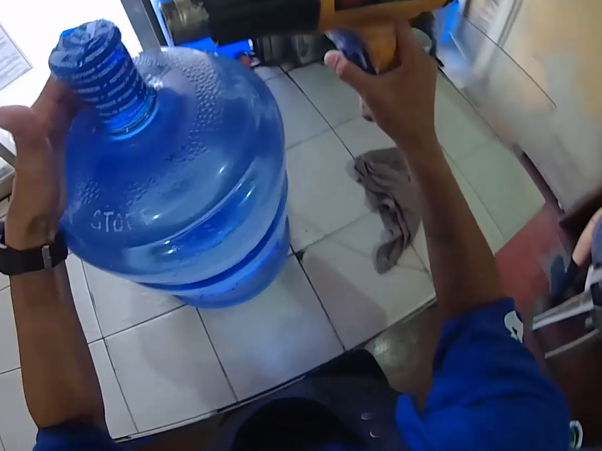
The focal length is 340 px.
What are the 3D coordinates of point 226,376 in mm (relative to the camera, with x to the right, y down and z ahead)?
(-118, 265, 529)

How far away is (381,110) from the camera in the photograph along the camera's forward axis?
0.284 m

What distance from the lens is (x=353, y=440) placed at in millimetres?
246

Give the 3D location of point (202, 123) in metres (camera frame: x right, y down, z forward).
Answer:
(-0.076, -0.081, 0.248)

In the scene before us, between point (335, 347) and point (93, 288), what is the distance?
1.577 ft

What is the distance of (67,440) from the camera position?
208 millimetres

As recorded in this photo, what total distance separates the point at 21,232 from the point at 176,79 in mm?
185

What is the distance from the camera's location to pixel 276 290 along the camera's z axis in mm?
585

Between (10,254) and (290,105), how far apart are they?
0.648 metres

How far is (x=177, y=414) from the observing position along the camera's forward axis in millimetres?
502

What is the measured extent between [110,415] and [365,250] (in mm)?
572

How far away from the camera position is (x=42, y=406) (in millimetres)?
216

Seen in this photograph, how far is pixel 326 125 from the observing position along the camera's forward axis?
0.711 m

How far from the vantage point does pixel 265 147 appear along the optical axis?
0.919 feet

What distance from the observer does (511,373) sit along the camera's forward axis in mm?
232

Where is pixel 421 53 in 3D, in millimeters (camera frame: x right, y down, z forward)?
(121, -154, 269)

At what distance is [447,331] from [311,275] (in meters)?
0.287
